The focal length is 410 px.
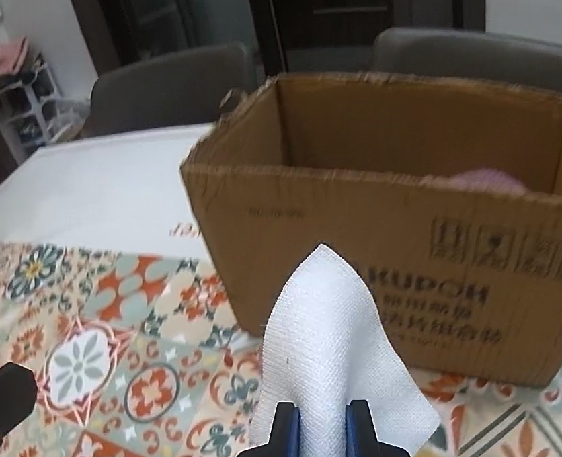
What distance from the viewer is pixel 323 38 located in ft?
10.277

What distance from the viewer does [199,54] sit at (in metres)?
0.665

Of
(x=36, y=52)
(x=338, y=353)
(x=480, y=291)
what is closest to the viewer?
(x=338, y=353)

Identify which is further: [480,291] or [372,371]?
[480,291]

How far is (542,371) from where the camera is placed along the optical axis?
209mm

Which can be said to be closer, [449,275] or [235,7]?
[449,275]

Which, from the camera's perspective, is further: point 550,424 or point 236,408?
point 236,408

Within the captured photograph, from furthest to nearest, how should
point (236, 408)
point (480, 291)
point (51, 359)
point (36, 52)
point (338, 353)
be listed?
point (36, 52) > point (51, 359) > point (236, 408) > point (480, 291) > point (338, 353)

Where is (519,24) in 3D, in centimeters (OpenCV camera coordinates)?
(68.9, -66.2, 100.2)

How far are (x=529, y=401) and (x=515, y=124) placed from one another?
19.5cm

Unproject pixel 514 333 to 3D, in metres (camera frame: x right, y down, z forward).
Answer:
(0.128, 0.054, 0.197)

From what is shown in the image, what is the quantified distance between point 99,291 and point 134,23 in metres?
1.621

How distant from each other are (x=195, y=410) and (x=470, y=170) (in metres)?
0.275

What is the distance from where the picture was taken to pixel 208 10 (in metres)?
1.469

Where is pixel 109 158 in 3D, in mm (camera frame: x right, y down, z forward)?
(-294, -129, 666)

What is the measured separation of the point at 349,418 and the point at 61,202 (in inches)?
24.39

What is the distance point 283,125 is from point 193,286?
0.164m

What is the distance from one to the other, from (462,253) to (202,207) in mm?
139

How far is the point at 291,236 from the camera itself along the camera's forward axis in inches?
8.63

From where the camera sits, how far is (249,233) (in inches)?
9.06

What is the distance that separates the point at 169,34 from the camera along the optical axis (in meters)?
1.591

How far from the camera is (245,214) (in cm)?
22.1

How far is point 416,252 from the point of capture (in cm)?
19.2
